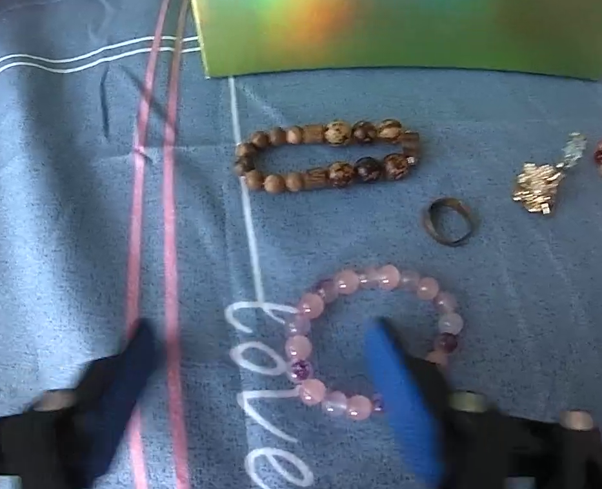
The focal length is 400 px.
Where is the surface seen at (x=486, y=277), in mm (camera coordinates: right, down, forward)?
(71, 13, 140)

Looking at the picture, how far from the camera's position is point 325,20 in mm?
166

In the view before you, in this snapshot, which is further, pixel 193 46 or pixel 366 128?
pixel 193 46

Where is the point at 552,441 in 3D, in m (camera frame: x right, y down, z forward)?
(0.055, 0.042, 0.065)

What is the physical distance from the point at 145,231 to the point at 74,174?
52 mm

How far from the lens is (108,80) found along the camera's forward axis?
19.3cm

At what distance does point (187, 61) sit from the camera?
19.9cm

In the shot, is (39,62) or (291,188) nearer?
(291,188)

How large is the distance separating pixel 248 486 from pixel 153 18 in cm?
27.1

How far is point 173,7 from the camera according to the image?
230 millimetres

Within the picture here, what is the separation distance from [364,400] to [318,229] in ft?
0.209

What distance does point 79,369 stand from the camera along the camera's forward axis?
4.62 inches

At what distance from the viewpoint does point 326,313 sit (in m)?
0.132

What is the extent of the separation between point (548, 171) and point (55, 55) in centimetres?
29.7

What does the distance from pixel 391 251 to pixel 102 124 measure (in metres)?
0.150

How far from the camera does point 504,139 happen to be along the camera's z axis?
6.90 inches

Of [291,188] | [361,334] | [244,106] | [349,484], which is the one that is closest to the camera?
[349,484]

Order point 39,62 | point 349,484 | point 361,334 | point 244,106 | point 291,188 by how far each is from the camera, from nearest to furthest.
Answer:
point 349,484
point 361,334
point 291,188
point 244,106
point 39,62

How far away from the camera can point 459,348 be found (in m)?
0.126

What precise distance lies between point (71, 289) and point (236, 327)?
6.5 centimetres

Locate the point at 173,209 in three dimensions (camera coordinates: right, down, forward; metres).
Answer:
(-0.050, -0.014, 0.151)

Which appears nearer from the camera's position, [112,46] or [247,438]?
[247,438]

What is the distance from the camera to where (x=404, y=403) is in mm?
86
